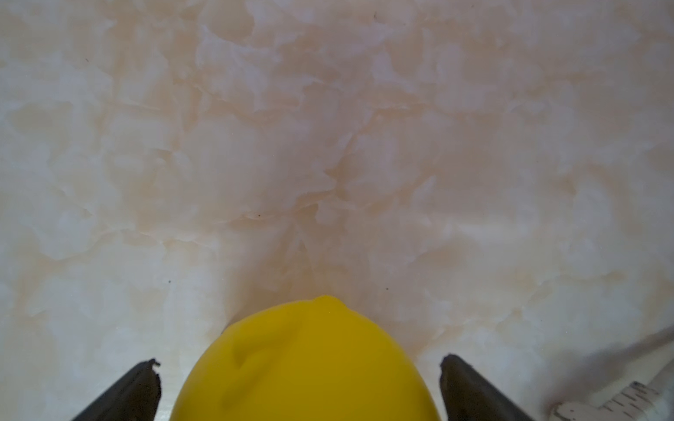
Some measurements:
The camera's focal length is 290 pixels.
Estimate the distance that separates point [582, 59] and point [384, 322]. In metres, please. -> 0.181 metres
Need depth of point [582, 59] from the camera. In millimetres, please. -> 189 millimetres
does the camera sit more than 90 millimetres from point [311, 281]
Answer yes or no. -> yes
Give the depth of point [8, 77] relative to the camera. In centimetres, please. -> 12.9 centimetres
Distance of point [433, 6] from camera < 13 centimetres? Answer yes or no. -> no
